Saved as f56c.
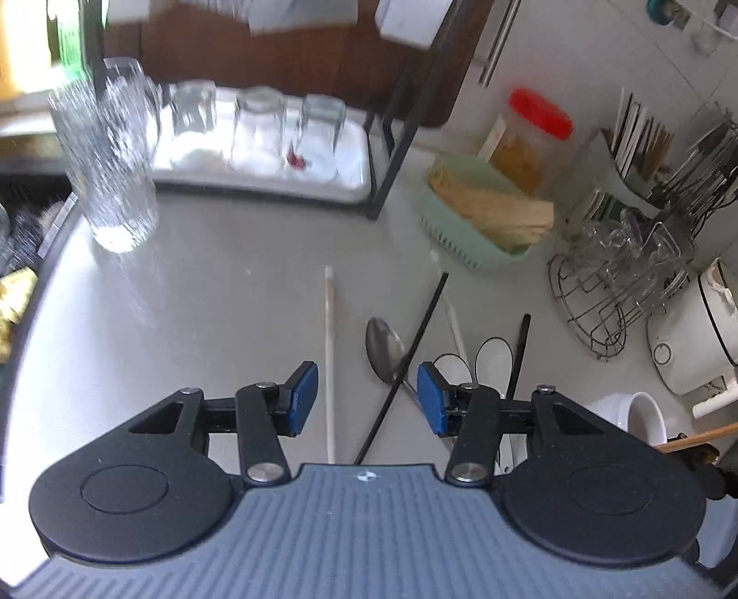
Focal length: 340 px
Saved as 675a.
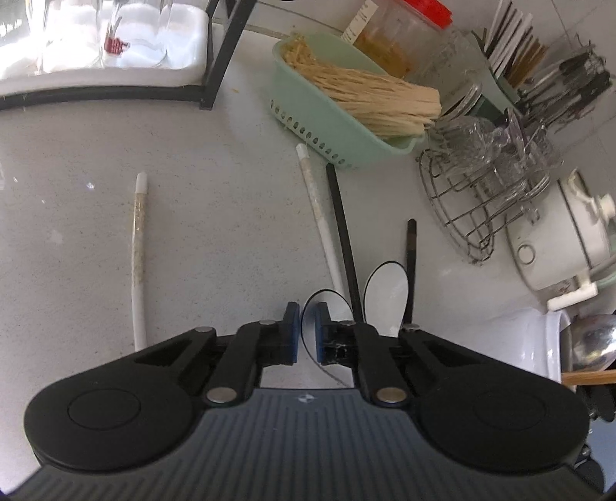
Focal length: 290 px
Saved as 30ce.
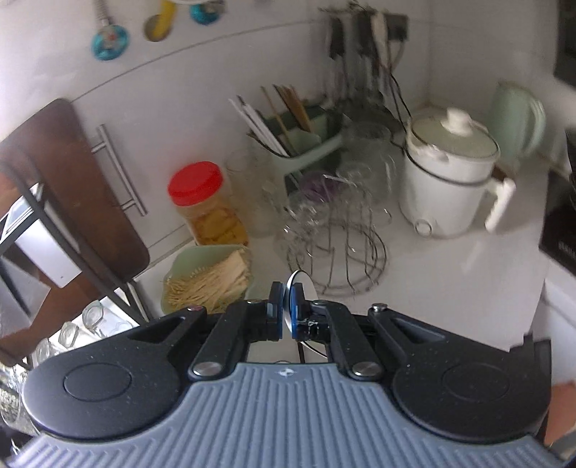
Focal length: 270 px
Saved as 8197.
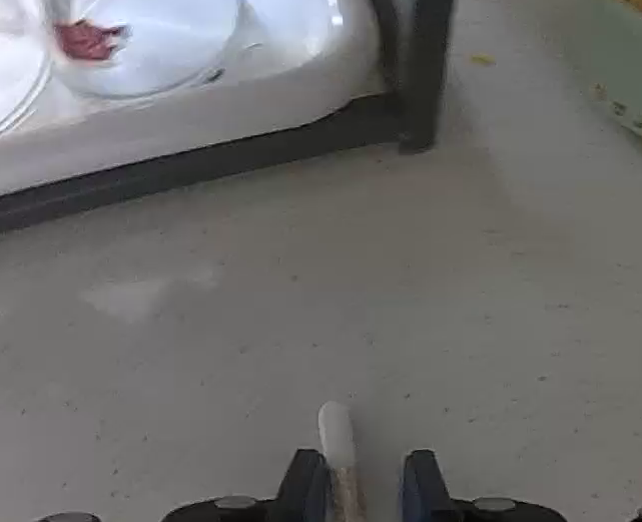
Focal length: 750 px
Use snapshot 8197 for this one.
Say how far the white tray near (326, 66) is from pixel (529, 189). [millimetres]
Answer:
67 mm
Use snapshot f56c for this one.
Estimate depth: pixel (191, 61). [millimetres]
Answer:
263 mm
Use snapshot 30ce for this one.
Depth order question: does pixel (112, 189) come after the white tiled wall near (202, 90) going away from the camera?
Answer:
No
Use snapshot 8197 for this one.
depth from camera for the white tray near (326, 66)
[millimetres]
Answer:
200 mm
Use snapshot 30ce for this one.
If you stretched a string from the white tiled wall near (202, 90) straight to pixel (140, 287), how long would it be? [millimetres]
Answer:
377 mm
